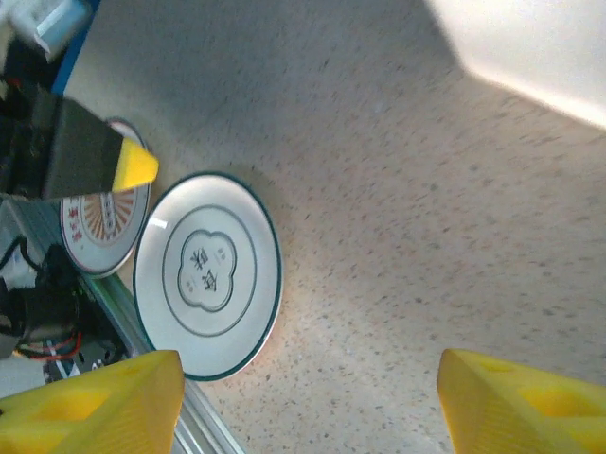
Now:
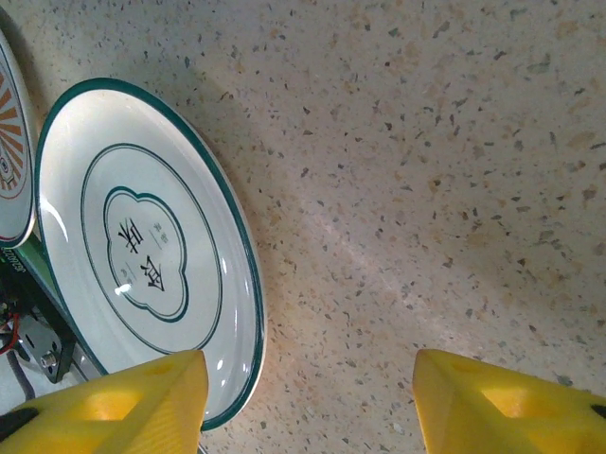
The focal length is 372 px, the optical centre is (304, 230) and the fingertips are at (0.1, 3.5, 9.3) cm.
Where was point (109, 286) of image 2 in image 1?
[173, 294]
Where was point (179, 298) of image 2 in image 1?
[224, 295]
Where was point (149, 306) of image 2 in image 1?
[201, 304]
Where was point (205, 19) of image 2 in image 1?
[266, 150]
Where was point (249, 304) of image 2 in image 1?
[271, 289]
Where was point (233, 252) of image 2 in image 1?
[268, 260]
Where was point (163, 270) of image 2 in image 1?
[218, 277]
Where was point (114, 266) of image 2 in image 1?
[181, 280]
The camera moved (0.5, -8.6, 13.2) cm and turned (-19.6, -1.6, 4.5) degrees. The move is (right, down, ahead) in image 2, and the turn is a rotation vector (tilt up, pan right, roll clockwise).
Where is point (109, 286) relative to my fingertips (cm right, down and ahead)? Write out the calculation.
In image 1: (173, 294)
Lens distortion: small
Corrected for the turn = (173, 294) rotated by (19.6, 1.6, -4.5) degrees = (186, 175)
Disparity in y = 175 - 286 = -111 px
Pixels from centre = 175 - 230 = -55 px
Depth = (focal length × move down - pixels from centre × move ahead) / disparity = (372 × (-8.6) - (-55) × 13.2) / (-111) = (-3199.2 - (-726)) / (-111) = -2473.2 / (-111) = 22.3 cm
Right of the camera = (x - centre x) × depth / focal length = (109 - 304) × 22.3 / 372 = -11.7 cm
Down from the camera = (y - centre y) × depth / focal length = (286 - 230) × 22.3 / 372 = 3.4 cm
Offset = (right, down, depth) - fingertips = (-11.7, 3.4, 22.3) - (0.1, 3.5, 9.3) = (-11.8, -0.1, 13.0) cm
Would the fingertips close on that exact spot? no
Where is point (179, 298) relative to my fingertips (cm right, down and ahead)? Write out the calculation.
In image 1: (224, 295)
Lens distortion: small
Corrected for the turn = (224, 295) rotated by (19.6, 1.6, -4.5) degrees = (235, 172)
Disparity in y = 172 - 298 = -126 px
Pixels from centre = 172 - 230 = -58 px
Depth = (focal length × move down - pixels from centre × move ahead) / disparity = (372 × (-8.6) - (-58) × 13.2) / (-126) = (-3199.2 - (-765.6)) / (-126) = -2433.6 / (-126) = 19.3 cm
Right of the camera = (x - centre x) × depth / focal length = (179 - 304) × 19.3 / 372 = -6.5 cm
Down from the camera = (y - centre y) × depth / focal length = (298 - 230) × 19.3 / 372 = 3.5 cm
Offset = (right, down, depth) - fingertips = (-6.5, 3.5, 19.3) - (0.1, 3.5, 9.3) = (-6.6, 0.0, 10.0) cm
Would the fingertips close on that exact spot? no
